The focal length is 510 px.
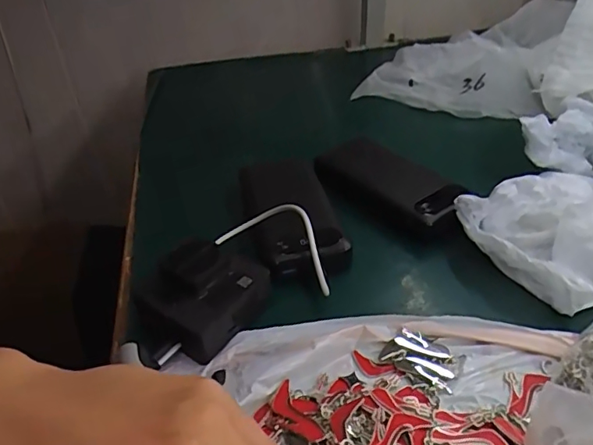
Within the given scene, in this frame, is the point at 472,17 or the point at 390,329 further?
the point at 472,17

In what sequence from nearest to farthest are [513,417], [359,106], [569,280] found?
1. [513,417]
2. [569,280]
3. [359,106]

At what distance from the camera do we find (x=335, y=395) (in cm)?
32.6

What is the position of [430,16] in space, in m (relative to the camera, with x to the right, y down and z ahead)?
(0.231, -0.356, 0.885)

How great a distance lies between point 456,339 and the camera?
0.355 meters

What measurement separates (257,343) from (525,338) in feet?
0.609

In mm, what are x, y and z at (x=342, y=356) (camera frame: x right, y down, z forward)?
(32, 92, 352)

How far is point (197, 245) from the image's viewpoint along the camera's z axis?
380 millimetres

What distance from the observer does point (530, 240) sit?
1.305 feet

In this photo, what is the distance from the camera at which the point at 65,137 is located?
44.42 inches

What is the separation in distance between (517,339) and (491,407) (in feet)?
0.190

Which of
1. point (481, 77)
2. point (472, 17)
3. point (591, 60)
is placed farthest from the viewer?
point (472, 17)

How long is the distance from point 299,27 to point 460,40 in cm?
41.5

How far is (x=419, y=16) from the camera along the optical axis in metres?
0.875

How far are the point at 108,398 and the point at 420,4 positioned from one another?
33.59 inches

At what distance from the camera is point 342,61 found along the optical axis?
0.865m

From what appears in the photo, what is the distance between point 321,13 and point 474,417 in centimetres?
88.2

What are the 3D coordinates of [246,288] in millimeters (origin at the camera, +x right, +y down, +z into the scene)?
(-36, 47, 367)

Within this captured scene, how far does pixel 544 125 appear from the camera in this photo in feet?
1.562

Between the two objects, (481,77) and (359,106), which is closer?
(481,77)

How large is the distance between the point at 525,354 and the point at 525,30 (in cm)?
60.8

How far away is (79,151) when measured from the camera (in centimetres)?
119.0

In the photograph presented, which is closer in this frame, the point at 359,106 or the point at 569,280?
the point at 569,280
